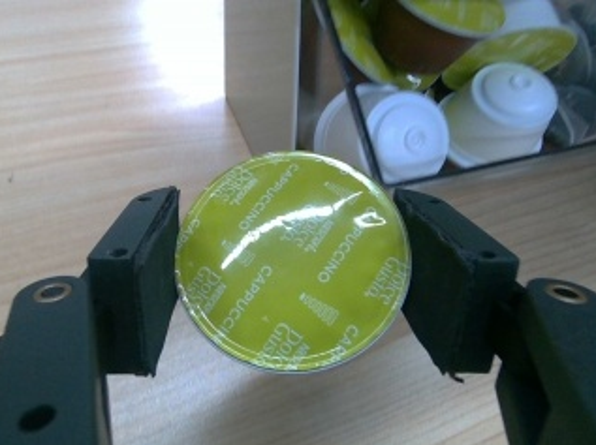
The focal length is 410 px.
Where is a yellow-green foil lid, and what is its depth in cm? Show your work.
Position in the image: (294, 258)
Opposite edges: (175, 261), (408, 261)
Size in pixels = 408 − 175 = 233 px
Actual size ≈ 4.9 cm
Depth = focal length × actual size / size in pixels = 410 × 4.9 / 233 = 8.6 cm
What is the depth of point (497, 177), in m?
0.247
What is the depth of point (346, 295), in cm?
8.3
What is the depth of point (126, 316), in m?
0.072
